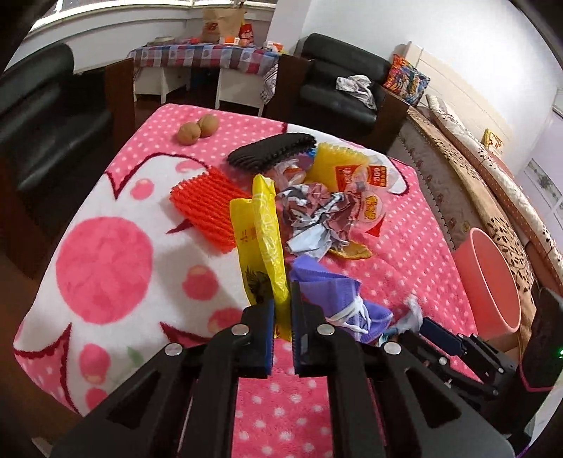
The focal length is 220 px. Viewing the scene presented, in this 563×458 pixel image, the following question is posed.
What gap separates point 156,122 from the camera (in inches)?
10.71

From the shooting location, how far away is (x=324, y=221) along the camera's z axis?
8.33 inches

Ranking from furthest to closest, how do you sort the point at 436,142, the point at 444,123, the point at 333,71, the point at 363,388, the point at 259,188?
the point at 333,71 > the point at 444,123 > the point at 436,142 > the point at 259,188 > the point at 363,388

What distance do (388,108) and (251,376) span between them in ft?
5.053

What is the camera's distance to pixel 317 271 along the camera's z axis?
16.7 centimetres

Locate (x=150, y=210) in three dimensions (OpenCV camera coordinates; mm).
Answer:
(-134, -22, 192)

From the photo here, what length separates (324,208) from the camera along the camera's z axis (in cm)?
19.8

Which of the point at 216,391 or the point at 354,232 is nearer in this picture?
the point at 216,391

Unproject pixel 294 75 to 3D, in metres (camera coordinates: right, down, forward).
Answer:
(0.081, -0.981, 1.102)

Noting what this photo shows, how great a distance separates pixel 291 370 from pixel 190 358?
0.096 metres

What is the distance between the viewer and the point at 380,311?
0.162m

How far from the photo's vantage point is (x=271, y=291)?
0.113 metres

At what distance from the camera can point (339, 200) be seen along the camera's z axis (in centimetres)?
20.7

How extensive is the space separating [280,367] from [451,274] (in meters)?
0.268

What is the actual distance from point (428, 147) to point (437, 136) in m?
0.129

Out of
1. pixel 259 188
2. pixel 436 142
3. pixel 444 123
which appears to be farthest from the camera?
pixel 444 123

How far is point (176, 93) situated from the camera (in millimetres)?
1524

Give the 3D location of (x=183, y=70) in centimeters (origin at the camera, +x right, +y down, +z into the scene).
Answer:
(-87.1, -143.2, 137.8)

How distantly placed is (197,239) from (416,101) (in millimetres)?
2024

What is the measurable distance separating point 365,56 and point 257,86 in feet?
3.168

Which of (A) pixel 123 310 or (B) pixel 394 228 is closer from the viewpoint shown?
(A) pixel 123 310

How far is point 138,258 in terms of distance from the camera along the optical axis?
6.23 inches

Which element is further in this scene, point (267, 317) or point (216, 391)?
point (267, 317)
